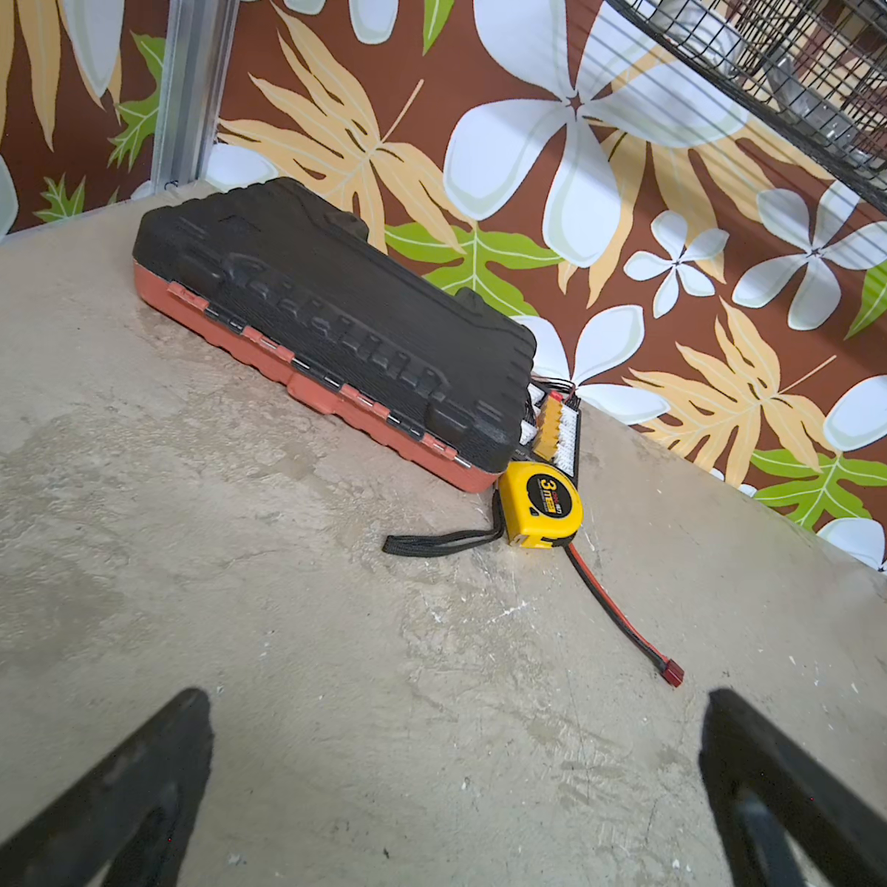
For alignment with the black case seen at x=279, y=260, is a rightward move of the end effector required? no
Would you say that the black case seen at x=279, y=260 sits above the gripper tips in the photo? yes
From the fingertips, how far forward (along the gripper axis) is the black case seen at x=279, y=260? approx. 28.2 cm
